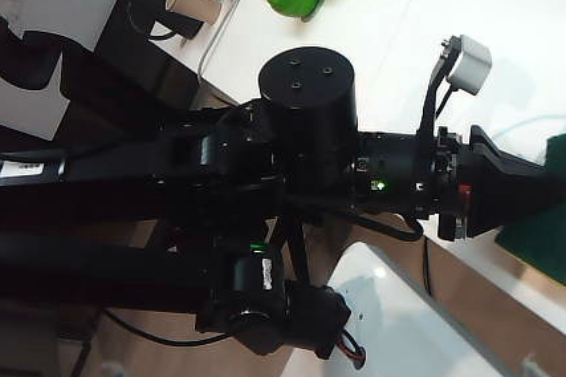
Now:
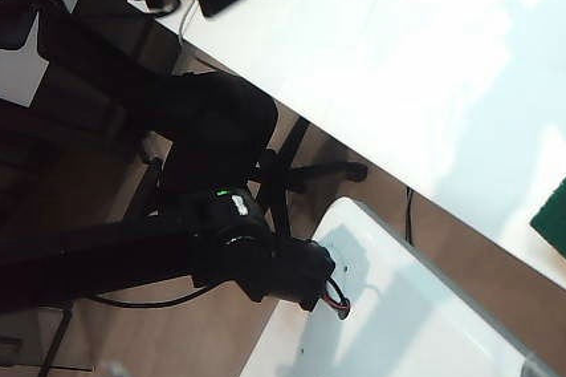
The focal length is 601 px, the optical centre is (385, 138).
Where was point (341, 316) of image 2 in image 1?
[356, 366]
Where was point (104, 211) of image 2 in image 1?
[125, 237]
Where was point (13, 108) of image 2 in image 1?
[35, 140]
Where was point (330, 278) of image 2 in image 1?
[345, 327]
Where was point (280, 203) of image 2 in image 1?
[297, 237]
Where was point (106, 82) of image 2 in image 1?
[127, 119]
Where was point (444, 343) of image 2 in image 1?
out of view
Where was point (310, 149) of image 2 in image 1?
hidden
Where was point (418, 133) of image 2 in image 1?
hidden
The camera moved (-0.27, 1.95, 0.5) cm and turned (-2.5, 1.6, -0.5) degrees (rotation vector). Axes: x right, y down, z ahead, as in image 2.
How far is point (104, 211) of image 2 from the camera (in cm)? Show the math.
Match in image 1: (125, 237)
Lens distortion: small
Without the rotation = (125, 237) rotated by (2.5, -1.6, 0.5) degrees = (106, 209)
Shift in x = 106 - 104 = 2 px, too small to triangulate
Estimated depth ≈ 368.3 cm
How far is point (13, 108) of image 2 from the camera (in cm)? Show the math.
Match in image 1: (35, 140)
Lens distortion: small
Without the rotation = (35, 140) rotated by (2.5, -1.6, 0.5) degrees = (12, 110)
Shift in y = 110 - 108 = 2 px, too small to triangulate
Estimated depth ≈ 340.1 cm
